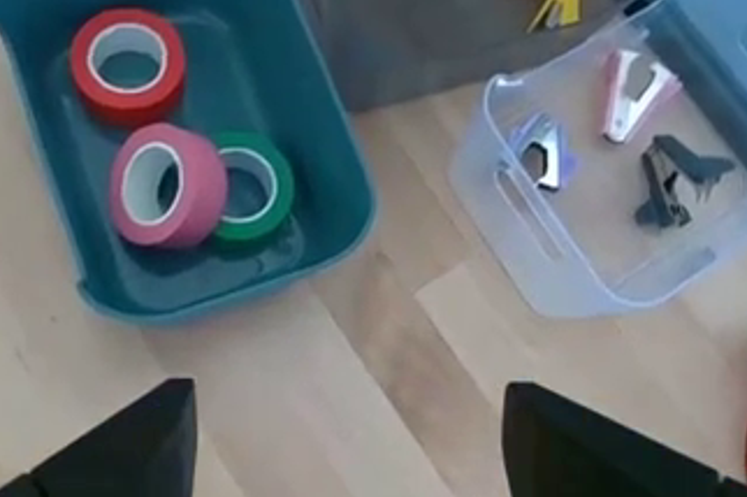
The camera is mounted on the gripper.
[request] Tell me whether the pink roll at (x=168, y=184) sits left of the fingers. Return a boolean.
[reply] true
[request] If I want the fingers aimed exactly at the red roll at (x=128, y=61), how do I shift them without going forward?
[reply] left 4.0 inches, then up 1.0 inches
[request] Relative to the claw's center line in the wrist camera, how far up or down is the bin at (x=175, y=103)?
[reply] up 0.1 inches
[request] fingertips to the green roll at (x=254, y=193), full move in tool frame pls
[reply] left 1.2 inches, then down 1.8 inches, then forward 12.7 inches
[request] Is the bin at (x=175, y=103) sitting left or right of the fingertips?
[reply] left
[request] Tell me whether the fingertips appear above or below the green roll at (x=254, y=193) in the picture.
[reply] below
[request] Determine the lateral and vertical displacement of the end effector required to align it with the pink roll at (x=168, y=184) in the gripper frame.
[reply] left 2.9 inches, then down 1.4 inches
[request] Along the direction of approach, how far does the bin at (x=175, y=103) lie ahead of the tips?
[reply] 13.4 inches
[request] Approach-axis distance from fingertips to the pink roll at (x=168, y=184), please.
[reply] 11.8 inches
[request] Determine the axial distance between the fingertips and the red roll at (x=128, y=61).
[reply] 13.7 inches
